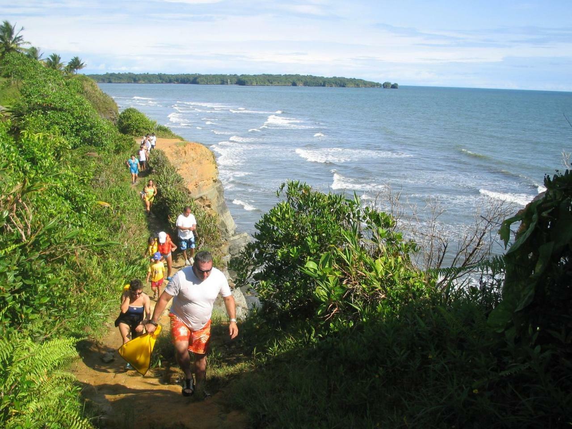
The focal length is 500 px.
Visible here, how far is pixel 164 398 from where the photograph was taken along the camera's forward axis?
513 cm

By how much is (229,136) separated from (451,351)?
44.2 metres

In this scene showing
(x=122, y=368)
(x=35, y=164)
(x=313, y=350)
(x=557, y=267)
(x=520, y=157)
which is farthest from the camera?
(x=520, y=157)

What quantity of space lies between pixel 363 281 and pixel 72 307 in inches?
135

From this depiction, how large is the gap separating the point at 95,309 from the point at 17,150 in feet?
9.60

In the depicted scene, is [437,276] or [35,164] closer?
[437,276]

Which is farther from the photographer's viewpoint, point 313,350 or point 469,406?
point 313,350

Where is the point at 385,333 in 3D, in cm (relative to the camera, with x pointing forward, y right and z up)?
(459, 91, -109)

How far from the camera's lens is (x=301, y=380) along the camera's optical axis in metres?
4.70

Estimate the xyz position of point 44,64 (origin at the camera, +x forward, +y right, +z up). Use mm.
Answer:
(47375, -22764, 14198)

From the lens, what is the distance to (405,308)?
5.02 meters

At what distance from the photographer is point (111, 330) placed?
7.51 meters

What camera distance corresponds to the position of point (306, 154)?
1473 inches

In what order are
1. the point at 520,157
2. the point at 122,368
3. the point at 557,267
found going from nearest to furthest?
the point at 557,267, the point at 122,368, the point at 520,157

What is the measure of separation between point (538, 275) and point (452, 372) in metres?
1.16

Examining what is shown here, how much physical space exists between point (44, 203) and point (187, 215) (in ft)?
15.8

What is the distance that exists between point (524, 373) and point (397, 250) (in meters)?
2.52

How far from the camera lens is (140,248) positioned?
35.2 feet

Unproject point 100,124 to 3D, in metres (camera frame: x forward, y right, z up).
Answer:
(19.03, -7.03, 3.42)

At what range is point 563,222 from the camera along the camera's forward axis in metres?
3.38

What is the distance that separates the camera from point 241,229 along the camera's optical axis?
66.1 feet

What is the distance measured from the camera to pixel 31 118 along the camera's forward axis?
16.2 metres
